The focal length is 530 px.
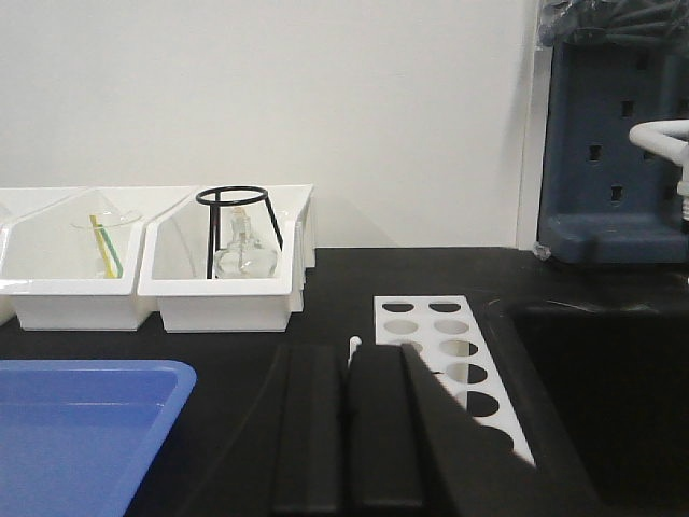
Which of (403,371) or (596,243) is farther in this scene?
(596,243)

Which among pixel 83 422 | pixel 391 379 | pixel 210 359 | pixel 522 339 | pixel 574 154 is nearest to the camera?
pixel 391 379

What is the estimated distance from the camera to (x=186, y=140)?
776 millimetres

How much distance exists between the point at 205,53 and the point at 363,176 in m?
0.28

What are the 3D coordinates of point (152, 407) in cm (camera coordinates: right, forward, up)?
(-15.5, 43.3, -13.4)

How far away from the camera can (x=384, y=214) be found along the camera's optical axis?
788 millimetres

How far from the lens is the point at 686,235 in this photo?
0.66 m

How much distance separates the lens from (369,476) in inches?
2.95

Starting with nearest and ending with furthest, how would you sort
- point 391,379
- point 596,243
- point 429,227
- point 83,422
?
point 391,379
point 83,422
point 596,243
point 429,227

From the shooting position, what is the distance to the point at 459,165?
0.76 metres

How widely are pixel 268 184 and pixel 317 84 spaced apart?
0.528 ft

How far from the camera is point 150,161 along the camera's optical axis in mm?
790

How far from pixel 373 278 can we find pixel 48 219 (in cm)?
39.6

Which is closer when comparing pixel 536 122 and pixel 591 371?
pixel 591 371

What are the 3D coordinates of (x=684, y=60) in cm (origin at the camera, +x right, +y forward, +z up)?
(42.0, 66.2, 22.6)

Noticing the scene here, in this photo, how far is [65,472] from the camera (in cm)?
37.3

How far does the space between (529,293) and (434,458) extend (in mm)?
593

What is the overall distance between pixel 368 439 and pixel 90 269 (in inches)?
24.46

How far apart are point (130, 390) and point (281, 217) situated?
327 millimetres

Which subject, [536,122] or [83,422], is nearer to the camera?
[83,422]

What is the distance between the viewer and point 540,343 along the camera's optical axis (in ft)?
1.91

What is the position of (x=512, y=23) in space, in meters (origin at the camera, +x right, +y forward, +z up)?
(0.218, 0.694, 0.285)

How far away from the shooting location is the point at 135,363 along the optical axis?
44.7 cm
